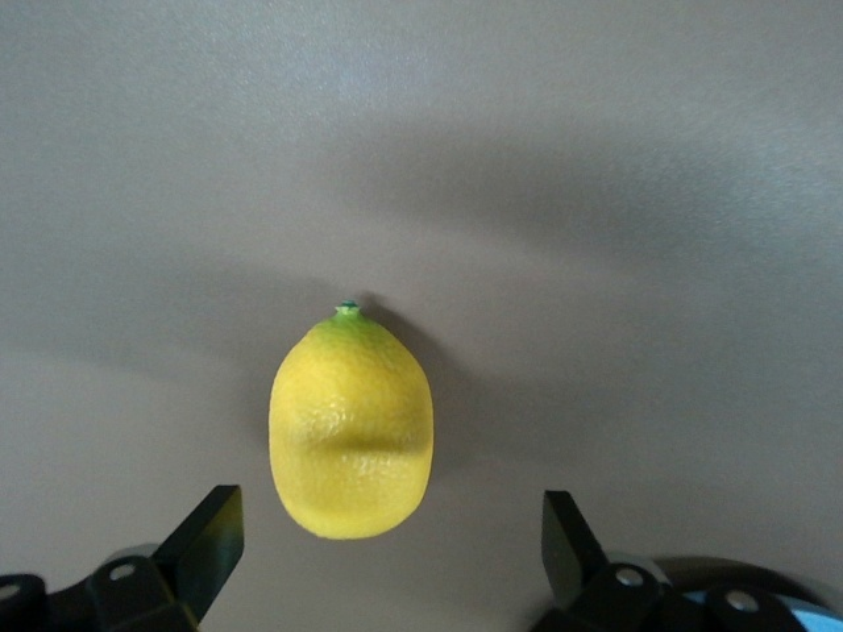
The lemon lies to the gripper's left.
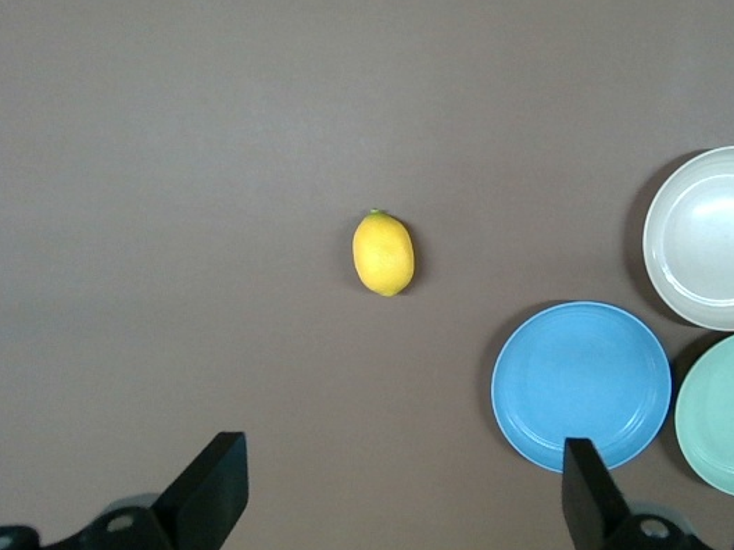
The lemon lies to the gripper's left.
